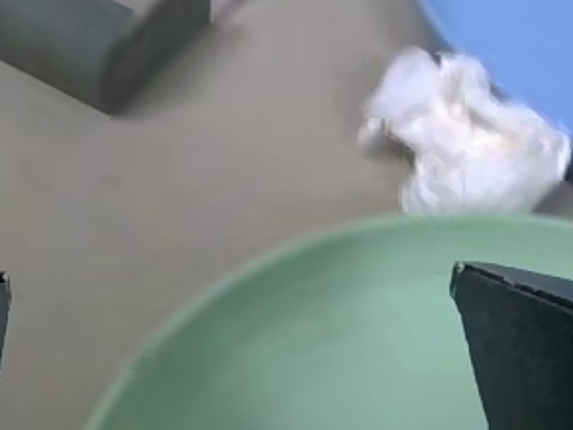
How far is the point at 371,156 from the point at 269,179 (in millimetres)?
29

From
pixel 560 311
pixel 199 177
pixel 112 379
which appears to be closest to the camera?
pixel 560 311

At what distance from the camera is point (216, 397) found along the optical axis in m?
0.161

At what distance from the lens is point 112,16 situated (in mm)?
227

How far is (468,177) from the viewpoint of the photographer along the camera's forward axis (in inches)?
8.28

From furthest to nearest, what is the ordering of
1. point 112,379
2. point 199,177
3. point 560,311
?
point 199,177
point 112,379
point 560,311

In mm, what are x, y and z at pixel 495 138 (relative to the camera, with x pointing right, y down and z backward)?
(53, -20, -215)

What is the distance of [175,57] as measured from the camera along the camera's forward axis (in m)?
0.236

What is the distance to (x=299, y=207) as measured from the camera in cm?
20.1

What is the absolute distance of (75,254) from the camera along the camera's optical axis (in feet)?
0.603

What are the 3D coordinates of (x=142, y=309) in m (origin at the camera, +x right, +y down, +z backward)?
(-0.033, 0.022, -0.175)

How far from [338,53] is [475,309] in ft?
0.499

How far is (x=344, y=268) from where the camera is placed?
185 mm

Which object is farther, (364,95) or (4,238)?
(364,95)

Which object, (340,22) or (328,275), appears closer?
(328,275)

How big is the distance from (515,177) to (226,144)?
7.4cm

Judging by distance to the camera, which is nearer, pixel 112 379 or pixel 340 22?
pixel 112 379

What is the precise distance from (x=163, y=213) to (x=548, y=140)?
0.100m

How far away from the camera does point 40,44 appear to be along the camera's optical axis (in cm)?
22.3

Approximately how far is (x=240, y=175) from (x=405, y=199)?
0.043 m

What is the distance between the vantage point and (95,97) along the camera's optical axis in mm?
219

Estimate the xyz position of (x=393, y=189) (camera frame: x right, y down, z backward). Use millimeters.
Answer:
(27, -7, -209)
